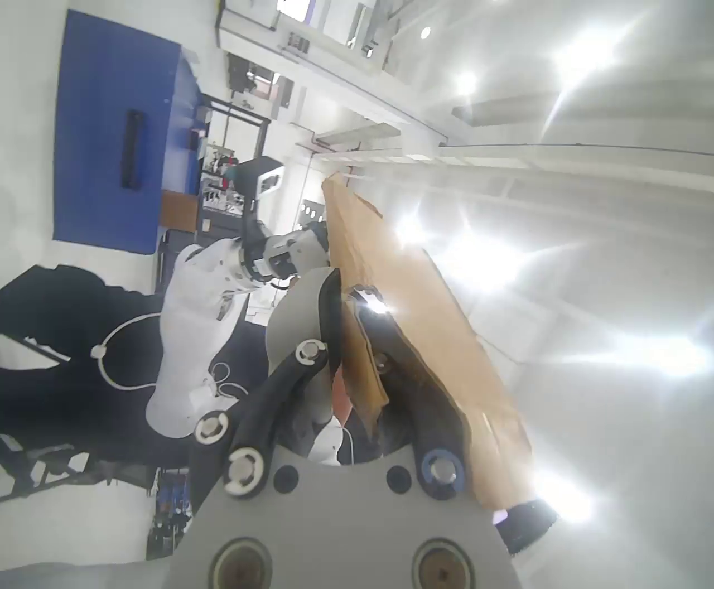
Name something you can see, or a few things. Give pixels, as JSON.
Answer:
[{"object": "carton", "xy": [406, 312]}]

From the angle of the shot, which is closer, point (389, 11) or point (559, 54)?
point (559, 54)

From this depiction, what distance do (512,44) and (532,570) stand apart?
22.903 feet

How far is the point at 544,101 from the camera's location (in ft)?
11.80

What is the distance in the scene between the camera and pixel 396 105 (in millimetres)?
5306

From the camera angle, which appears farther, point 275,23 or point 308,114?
point 308,114

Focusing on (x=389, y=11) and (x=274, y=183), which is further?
(x=389, y=11)

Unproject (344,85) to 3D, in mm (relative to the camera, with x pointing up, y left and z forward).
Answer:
(4018, 47, 4977)

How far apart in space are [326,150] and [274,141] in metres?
1.50

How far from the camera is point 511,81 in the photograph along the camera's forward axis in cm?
387.8

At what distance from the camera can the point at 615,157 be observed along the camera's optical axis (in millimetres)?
2846

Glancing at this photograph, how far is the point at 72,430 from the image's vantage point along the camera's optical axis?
54.8 centimetres

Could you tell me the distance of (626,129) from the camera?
8.989 ft

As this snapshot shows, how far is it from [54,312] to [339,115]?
7559 millimetres

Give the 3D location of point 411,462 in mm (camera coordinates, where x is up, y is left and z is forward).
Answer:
(-41, -16, 64)

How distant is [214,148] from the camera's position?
16.472 ft

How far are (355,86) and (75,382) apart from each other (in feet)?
20.37

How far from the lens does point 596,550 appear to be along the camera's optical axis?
7.707 feet
